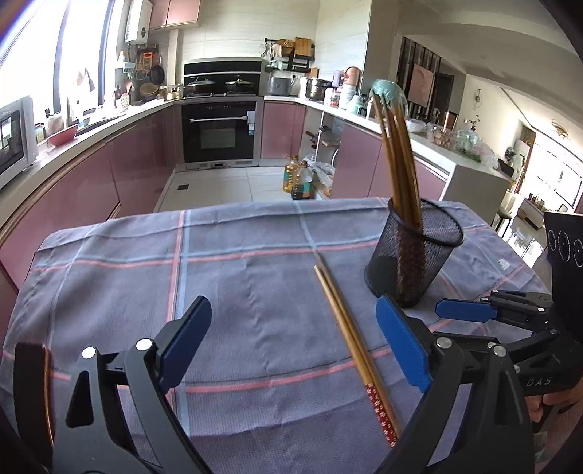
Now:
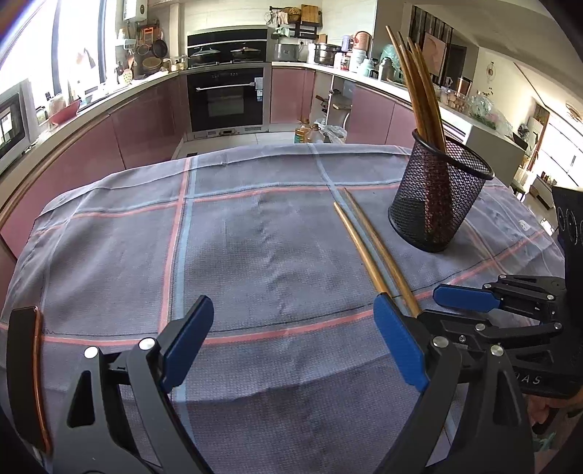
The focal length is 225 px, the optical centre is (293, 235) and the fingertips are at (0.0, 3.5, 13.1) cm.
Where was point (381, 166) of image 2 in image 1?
[361, 222]
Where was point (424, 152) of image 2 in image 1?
[398, 223]
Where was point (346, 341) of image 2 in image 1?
[320, 390]
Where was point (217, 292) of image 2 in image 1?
[212, 349]
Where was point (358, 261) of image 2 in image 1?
[333, 322]
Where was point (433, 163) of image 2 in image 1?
[405, 232]
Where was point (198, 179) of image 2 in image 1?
[192, 237]
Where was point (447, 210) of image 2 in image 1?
[419, 272]
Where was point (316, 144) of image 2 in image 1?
[300, 203]
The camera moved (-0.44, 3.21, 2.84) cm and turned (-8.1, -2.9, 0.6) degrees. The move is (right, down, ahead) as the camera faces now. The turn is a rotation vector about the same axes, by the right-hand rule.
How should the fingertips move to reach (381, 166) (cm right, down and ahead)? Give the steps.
Same point in image 1: (361, 222)
Lens distortion: too large to triangulate
Depth ≈ 29.8 cm
Right of the camera ≈ 12.9 cm
Down from the camera ≈ -10.1 cm
From the fingertips = (right, down, depth) - fingertips = (12.9, -10.1, 29.8) - (0.0, 3.5, 13.1) = (12.9, -13.6, 16.7) cm
Is that point where the fingertips would close? no
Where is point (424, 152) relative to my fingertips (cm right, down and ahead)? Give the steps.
Same point in image 1: (398, 223)
Lens distortion: too large to triangulate
Depth ≈ 15.8 cm
Right of the camera ≈ 11.2 cm
Down from the camera ≈ -7.1 cm
From the fingertips = (right, down, depth) - fingertips = (11.2, -7.1, 15.8) - (0.0, 3.5, 13.1) = (11.2, -10.6, 2.7) cm
Is that point where the fingertips would close? no
